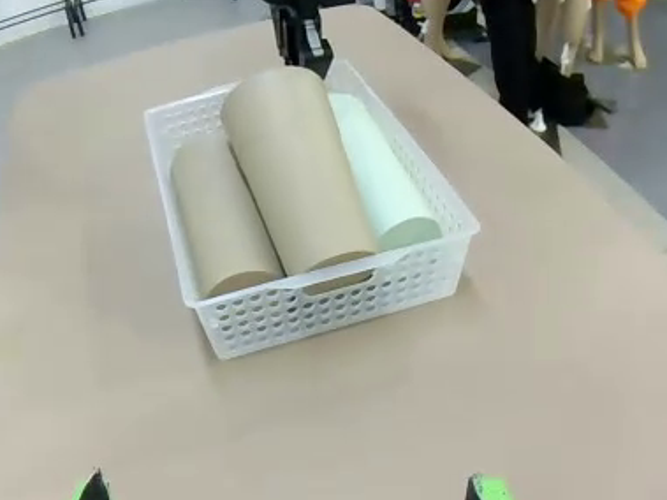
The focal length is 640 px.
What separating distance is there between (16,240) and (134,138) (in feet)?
0.666

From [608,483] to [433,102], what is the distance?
0.492 meters

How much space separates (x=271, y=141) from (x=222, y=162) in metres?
0.069

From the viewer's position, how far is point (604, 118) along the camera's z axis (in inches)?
93.21

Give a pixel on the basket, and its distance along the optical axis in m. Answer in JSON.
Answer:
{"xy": [315, 316], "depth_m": 0.455}

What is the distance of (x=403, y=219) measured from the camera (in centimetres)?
46.1

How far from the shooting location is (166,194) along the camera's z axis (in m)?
0.508

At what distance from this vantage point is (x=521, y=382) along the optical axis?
0.427 metres

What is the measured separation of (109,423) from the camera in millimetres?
422

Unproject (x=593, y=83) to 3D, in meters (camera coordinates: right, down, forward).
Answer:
(1.144, -0.739, 2.590)

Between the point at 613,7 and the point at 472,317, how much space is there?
10.280 feet

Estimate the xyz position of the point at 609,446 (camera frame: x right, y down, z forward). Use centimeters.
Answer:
(18.4, 12.5, 38.1)

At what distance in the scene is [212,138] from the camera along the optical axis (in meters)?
0.518

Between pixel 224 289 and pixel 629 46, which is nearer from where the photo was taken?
pixel 224 289

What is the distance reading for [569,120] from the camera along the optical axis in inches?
91.98

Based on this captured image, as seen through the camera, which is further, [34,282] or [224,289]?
[34,282]

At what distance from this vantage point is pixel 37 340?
0.488 metres

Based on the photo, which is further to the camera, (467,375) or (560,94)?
(560,94)
